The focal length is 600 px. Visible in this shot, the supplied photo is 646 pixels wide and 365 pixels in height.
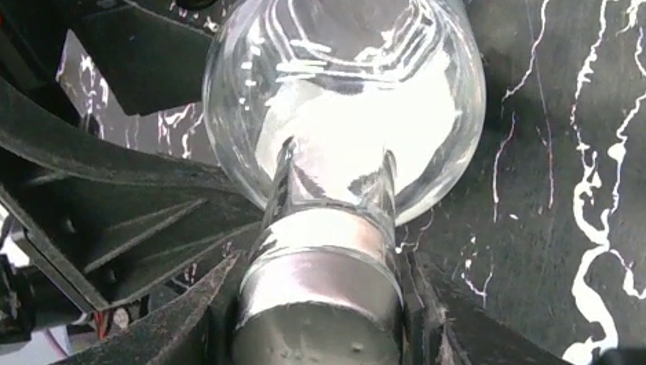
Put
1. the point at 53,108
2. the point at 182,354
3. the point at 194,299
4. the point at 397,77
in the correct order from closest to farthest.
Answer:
1. the point at 182,354
2. the point at 194,299
3. the point at 397,77
4. the point at 53,108

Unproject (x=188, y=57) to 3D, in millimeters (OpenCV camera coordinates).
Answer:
(-62, -58, 281)

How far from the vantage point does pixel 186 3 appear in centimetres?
35.9

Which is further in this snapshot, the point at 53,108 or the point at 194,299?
the point at 53,108

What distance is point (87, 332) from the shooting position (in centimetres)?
62.0

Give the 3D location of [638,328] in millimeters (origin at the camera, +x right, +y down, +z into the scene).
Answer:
(138, 64, 250)

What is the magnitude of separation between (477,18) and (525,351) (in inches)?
9.44

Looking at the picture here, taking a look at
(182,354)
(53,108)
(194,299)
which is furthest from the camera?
(53,108)

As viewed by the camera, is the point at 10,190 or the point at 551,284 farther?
the point at 551,284

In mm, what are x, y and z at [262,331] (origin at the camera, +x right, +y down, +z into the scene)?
(-11, 26, 106)

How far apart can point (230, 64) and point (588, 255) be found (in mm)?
181

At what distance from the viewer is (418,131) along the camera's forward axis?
0.18 metres

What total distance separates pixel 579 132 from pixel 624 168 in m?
0.03

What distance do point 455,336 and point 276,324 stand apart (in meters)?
0.03

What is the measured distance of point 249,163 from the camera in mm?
186

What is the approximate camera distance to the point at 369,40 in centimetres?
17.6

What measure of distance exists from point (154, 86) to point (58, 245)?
114mm

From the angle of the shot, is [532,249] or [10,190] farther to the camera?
[532,249]

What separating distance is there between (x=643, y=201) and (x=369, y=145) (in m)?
0.14

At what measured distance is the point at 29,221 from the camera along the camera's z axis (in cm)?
18.7

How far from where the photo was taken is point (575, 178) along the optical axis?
26.4cm

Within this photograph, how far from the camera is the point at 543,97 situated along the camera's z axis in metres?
0.27

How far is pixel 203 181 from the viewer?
0.688 ft
